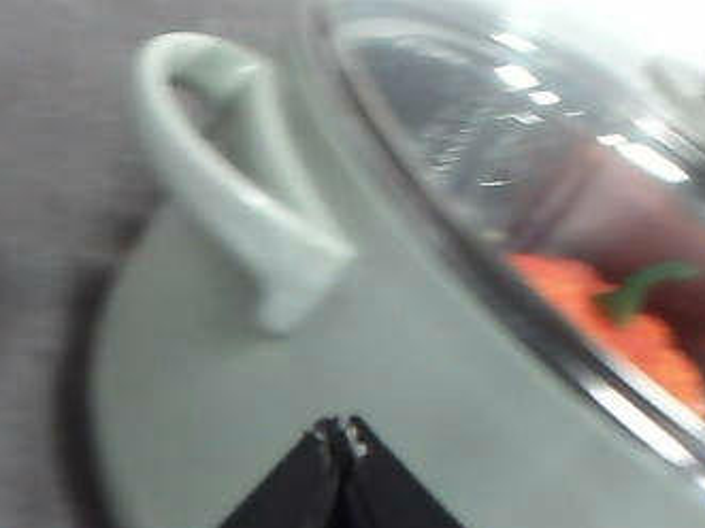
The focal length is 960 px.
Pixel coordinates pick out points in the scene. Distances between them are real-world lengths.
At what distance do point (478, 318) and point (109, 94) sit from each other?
29.2 centimetres

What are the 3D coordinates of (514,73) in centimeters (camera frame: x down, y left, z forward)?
(-6.7, -5.7, 34.1)

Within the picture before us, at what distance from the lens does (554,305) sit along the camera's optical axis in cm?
18.8

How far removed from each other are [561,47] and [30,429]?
221 millimetres

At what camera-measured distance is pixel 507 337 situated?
0.187 m

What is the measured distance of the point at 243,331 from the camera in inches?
8.96

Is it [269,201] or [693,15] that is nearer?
[269,201]

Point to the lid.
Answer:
(495, 105)

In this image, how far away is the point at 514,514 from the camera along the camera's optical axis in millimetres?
193

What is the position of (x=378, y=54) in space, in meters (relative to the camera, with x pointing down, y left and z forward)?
(-0.062, -0.008, 0.285)

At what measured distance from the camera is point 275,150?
21.8 cm

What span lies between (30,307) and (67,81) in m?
0.150

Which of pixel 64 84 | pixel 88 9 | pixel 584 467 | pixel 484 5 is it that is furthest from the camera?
pixel 88 9

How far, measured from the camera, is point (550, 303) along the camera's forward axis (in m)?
0.188

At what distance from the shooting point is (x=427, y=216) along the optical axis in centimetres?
19.6

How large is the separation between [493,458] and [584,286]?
151mm

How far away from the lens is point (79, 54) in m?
0.447

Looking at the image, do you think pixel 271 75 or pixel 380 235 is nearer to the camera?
pixel 380 235
